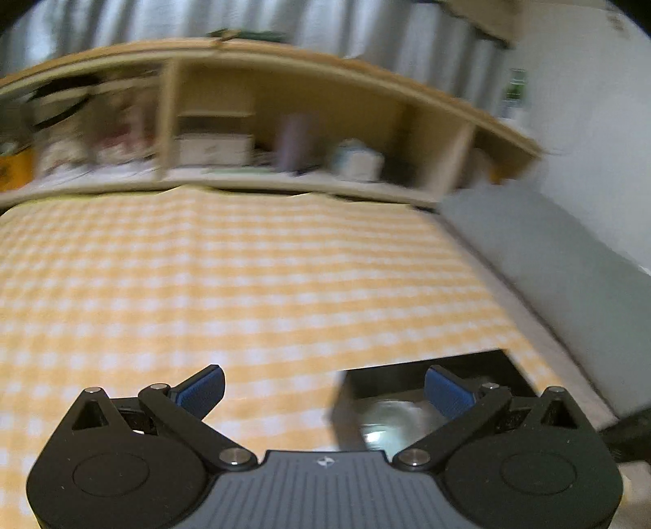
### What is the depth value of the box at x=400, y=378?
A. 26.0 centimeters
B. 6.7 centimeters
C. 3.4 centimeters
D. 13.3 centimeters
A

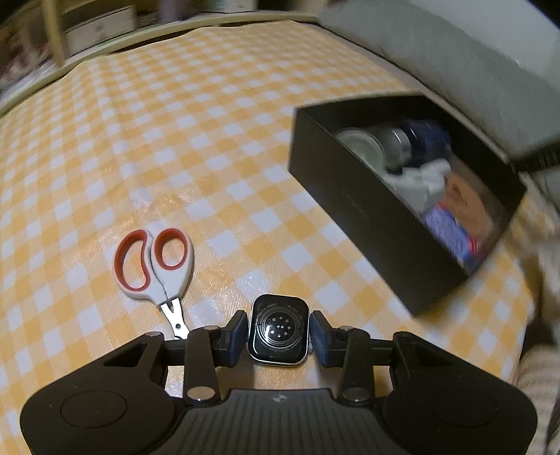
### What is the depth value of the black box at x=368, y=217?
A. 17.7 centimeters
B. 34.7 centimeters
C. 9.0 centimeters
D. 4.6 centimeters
A

